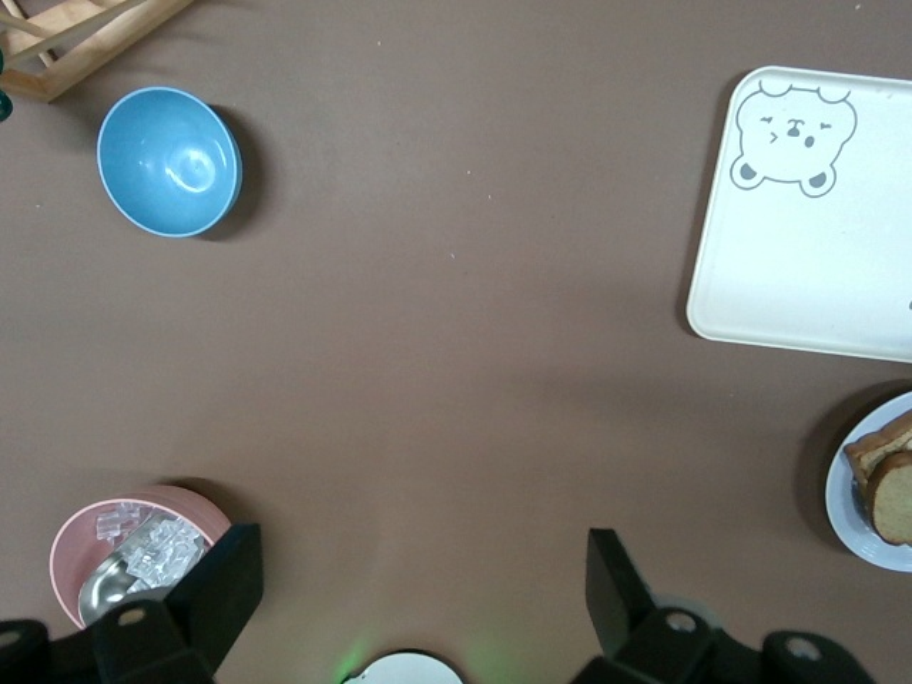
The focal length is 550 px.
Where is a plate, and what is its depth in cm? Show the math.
Location: (805, 242)
Edge pixels: (797, 348), (827, 73)
Size in the image = √((827 - 797)² + (348 - 73)²) = 277 px
True size ≈ 27.0 cm
Depth = focal length × true size / size in the image = 550 × 27.0 / 277 = 53.6 cm
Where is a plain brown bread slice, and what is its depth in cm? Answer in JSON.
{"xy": [888, 499], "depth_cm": 56.4}
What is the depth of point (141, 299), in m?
0.60
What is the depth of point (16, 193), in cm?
58.0
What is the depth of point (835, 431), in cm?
61.2
